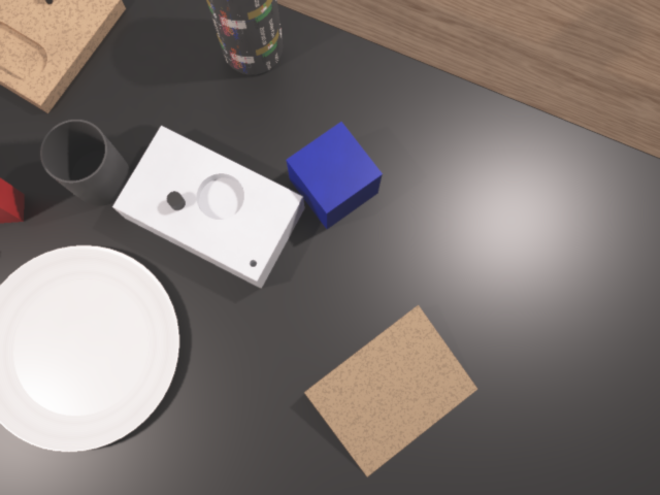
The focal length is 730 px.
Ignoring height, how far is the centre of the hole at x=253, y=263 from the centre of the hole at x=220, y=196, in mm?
60 millimeters
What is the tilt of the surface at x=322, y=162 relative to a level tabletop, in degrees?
0 degrees
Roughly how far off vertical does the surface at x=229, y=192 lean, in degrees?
90 degrees
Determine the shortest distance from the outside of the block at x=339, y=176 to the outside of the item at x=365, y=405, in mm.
96 millimeters
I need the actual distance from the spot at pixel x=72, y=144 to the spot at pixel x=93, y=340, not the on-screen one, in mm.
160 millimeters
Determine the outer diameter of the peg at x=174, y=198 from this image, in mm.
12 millimeters
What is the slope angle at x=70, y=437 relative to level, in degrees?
22 degrees
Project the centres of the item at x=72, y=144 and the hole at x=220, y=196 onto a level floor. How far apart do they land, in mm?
110 millimeters
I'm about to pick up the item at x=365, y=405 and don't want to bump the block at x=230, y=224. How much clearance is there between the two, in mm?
89 millimeters
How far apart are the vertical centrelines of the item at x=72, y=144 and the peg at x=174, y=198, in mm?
81 millimeters
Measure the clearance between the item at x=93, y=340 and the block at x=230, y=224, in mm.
28 millimeters
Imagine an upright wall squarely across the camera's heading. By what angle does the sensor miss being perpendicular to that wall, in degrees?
12 degrees
